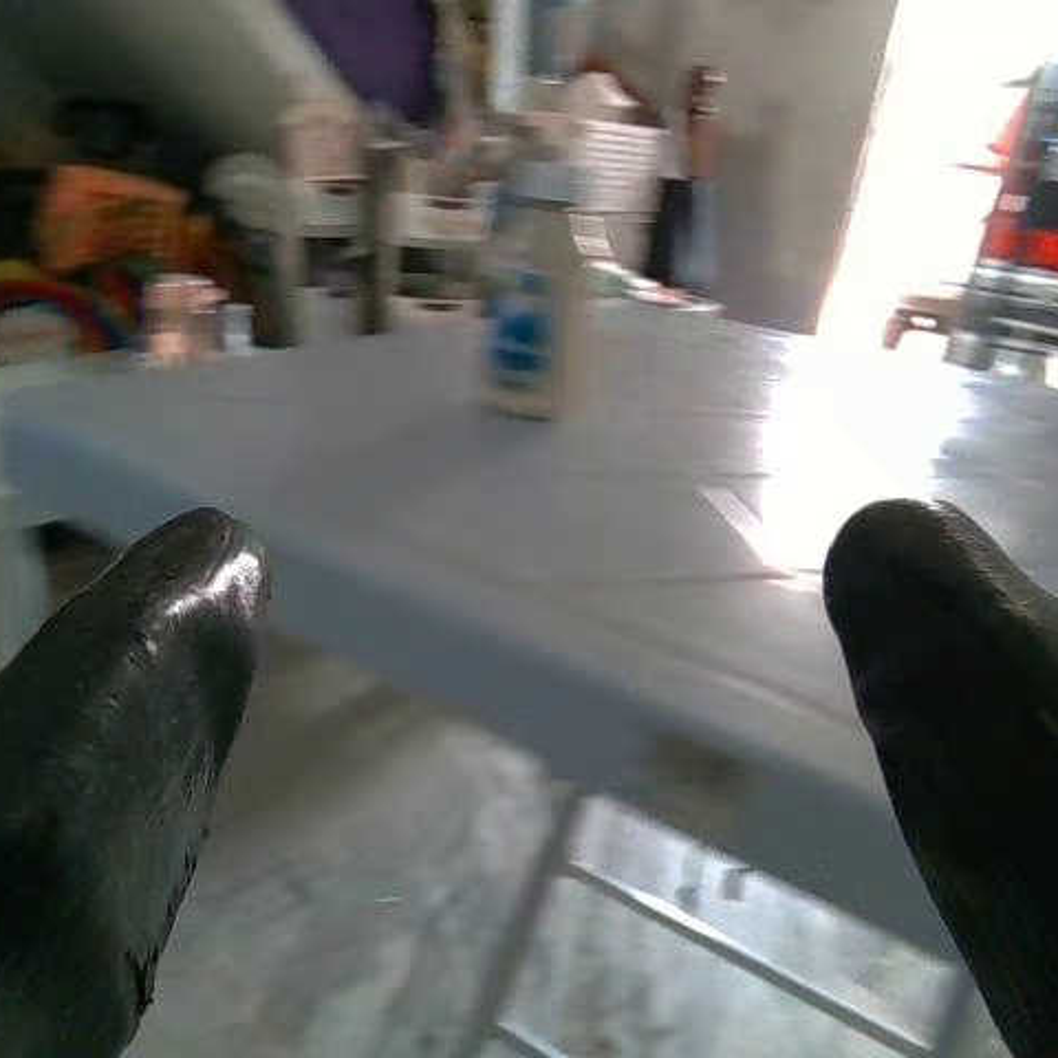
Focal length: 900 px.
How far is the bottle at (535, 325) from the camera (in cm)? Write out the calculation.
Real size ≈ 13.8 cm
Opposite edges: (533, 417), (541, 160)
Apparent size = √((541 - 533)² + (417 - 160)²) = 257 px
Depth = focal length · real size / apparent size = 900 · 13.8 / 257 = 48.3 cm
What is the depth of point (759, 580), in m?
0.34
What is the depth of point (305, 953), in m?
0.97
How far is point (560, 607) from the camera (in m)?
0.30
